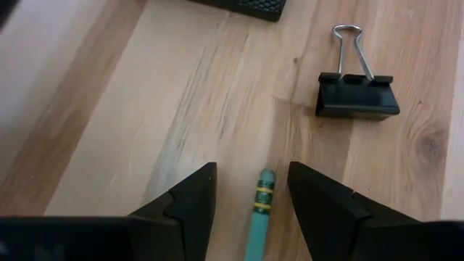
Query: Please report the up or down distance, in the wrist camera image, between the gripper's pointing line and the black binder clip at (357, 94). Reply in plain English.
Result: The black binder clip at (357, 94) is 3.5 cm up.
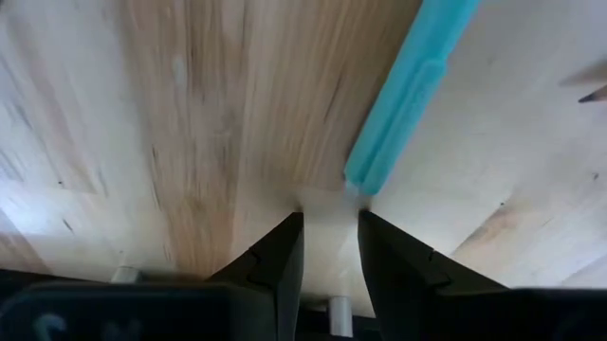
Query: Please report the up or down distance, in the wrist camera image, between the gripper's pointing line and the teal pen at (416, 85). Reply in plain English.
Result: The teal pen at (416, 85) is 5.0 cm up.
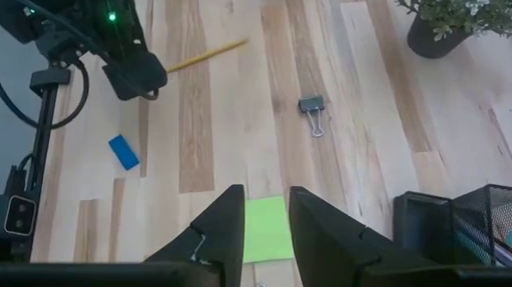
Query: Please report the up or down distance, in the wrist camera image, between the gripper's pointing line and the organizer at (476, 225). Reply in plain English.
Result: The organizer at (476, 225) is 14.3 cm down.
